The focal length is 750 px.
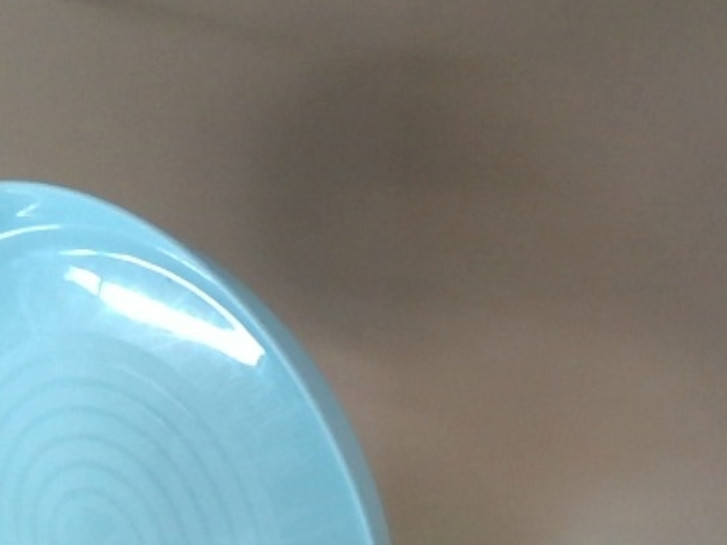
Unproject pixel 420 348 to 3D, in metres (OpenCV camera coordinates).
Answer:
(0.037, 0.049, 0.478)

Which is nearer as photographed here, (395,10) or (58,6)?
(395,10)

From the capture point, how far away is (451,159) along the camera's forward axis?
1.339 feet

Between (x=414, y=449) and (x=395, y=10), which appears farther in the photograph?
(x=414, y=449)

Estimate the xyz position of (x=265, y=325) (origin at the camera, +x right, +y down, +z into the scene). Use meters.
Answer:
(-0.020, 0.011, 0.162)

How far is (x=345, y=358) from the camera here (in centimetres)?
51.0

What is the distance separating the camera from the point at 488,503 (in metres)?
0.518

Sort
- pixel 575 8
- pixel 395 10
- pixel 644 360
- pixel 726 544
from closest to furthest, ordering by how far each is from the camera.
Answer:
pixel 575 8, pixel 395 10, pixel 644 360, pixel 726 544

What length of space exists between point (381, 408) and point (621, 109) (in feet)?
0.861

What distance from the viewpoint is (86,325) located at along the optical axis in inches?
7.52

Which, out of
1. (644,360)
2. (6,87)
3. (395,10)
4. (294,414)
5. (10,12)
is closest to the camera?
(294,414)

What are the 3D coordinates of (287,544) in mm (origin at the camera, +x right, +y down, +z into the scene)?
(-18, 63, 171)

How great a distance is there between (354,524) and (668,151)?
0.271 metres

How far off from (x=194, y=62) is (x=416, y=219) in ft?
0.511

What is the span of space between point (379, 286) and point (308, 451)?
0.306m

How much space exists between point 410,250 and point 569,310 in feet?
0.326

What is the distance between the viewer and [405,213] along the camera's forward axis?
43.7cm

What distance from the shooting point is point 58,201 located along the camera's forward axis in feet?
0.587

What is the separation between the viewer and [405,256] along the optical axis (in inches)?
17.74

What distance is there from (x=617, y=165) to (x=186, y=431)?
0.269 meters

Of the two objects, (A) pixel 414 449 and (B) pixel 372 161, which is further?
(A) pixel 414 449

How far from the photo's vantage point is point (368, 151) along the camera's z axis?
0.428 meters

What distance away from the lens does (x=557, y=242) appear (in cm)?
40.3
